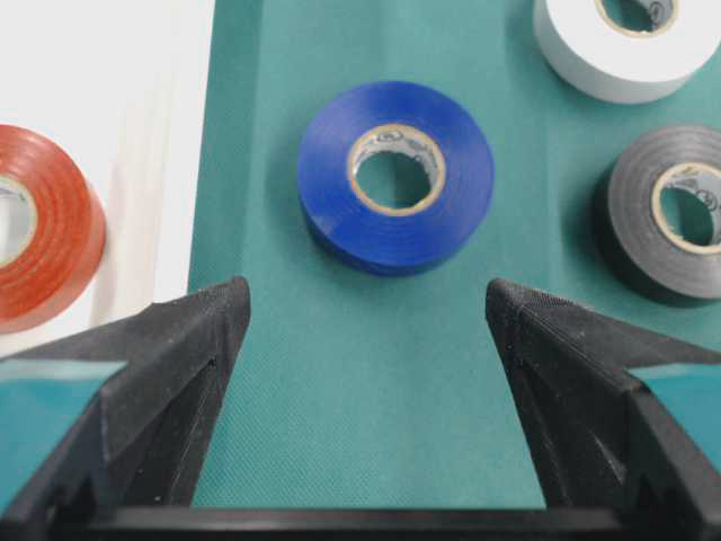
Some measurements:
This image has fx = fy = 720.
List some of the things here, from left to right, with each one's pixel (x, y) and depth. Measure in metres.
red tape roll: [64, 250], 0.245 m
blue tape roll: [420, 122], 0.272 m
white tape roll: [603, 59], 0.284 m
black tape roll: [688, 158], 0.274 m

